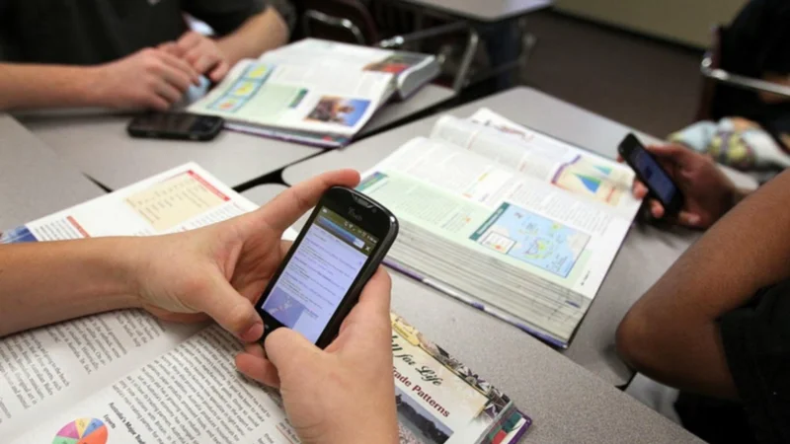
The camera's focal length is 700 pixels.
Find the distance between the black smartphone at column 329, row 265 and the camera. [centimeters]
46.4 centimeters

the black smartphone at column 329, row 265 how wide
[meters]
0.054 meters

